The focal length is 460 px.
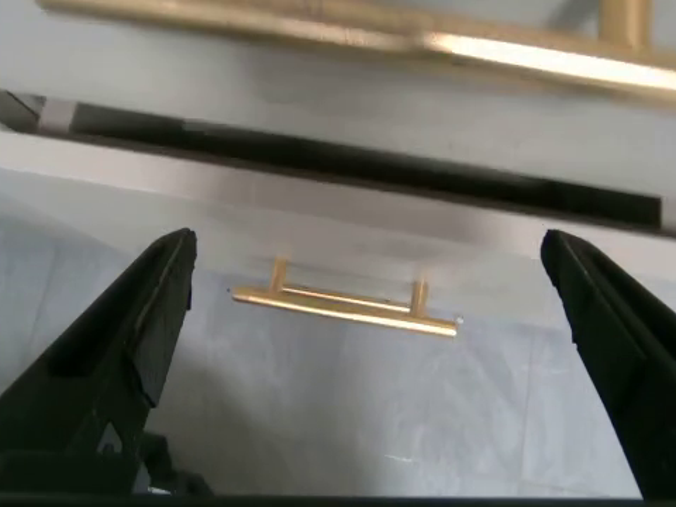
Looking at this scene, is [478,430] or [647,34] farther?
[478,430]

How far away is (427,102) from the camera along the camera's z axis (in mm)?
185

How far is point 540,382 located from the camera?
72.9cm

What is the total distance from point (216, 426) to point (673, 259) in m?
0.69

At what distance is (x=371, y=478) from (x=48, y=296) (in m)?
0.63

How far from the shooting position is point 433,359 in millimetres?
737

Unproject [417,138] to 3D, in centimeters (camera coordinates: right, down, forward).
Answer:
(3.7, -5.4, 21.5)

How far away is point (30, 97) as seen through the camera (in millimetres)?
263

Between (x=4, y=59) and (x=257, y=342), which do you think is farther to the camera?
(x=257, y=342)

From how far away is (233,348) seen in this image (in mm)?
769

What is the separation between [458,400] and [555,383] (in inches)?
6.19

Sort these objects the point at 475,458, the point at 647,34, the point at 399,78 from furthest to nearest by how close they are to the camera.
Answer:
the point at 475,458, the point at 399,78, the point at 647,34

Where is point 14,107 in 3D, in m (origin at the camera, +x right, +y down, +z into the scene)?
(-0.191, -0.086, 0.270)

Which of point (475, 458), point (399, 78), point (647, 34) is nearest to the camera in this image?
point (647, 34)

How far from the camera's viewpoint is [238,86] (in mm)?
197

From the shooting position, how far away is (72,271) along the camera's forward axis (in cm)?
80.6

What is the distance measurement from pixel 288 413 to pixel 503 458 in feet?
1.14

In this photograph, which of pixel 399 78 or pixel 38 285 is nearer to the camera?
pixel 399 78

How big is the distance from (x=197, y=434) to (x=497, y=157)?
692 millimetres

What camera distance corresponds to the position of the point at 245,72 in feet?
0.61

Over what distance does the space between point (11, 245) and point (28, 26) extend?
0.79 meters

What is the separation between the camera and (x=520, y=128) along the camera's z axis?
0.19 meters

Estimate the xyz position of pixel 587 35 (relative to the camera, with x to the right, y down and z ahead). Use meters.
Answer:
(0.073, -0.063, 0.133)
